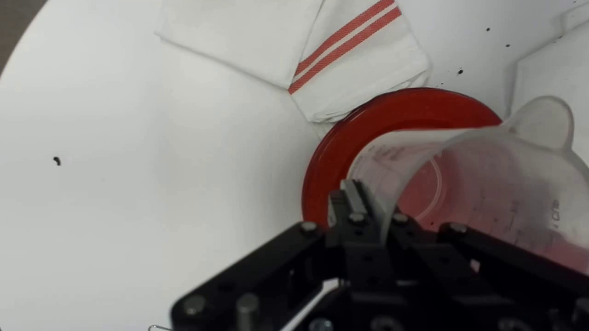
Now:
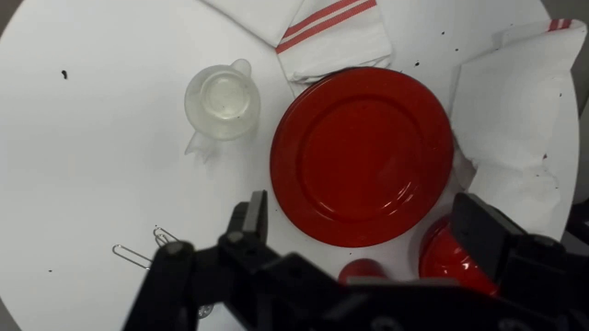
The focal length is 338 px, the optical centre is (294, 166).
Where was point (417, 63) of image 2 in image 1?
[460, 71]
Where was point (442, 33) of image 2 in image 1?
[487, 29]
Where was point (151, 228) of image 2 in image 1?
hidden
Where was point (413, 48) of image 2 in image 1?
[453, 54]
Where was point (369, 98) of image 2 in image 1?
[408, 125]
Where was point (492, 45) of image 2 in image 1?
[553, 32]
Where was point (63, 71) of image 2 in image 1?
[55, 158]
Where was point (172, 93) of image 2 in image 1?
[179, 159]
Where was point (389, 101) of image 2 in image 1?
[432, 125]
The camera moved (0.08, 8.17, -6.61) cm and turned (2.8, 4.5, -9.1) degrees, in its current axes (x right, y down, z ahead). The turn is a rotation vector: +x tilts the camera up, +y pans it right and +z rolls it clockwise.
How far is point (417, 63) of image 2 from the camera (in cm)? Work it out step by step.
Same point in image 1: (460, 71)
Lens distortion: small
With the camera's turn undone = (460, 71) rotated by (-2.8, -4.5, 9.1) degrees = (438, 116)
Parallax in y = 116 - 63 = 53 px
Pixels from centre = 116 - 166 = -50 px
Depth = (focal length × move down - pixels from centre × move ahead) / parallax = (338 × 8.17 - (-50) × (-6.61)) / 53 = (2761.46 - 330.5) / 53 = 2430.96 / 53 = 45.9 cm
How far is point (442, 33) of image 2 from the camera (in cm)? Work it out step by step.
Same point in image 1: (487, 29)
Lens distortion: small
With the camera's turn undone = (487, 29) rotated by (-2.8, -4.5, 9.1) degrees = (467, 81)
Parallax in y = 81 - 33 = 48 px
Pixels from centre = 81 - 166 = -85 px
Depth = (focal length × move down - pixels from centre × move ahead) / parallax = (338 × 8.17 - (-85) × (-6.61)) / 48 = (2761.46 - 561.85) / 48 = 2199.61 / 48 = 45.8 cm
